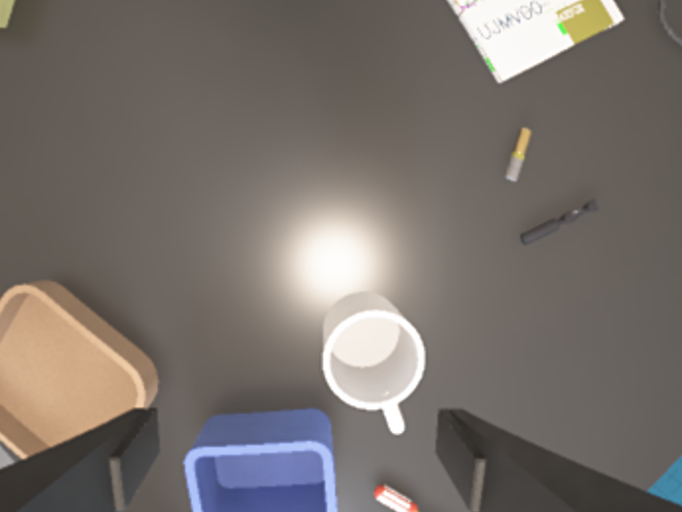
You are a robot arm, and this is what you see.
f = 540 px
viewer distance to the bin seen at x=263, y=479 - 0.445m
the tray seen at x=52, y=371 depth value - 0.431m
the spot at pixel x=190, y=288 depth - 0.434m
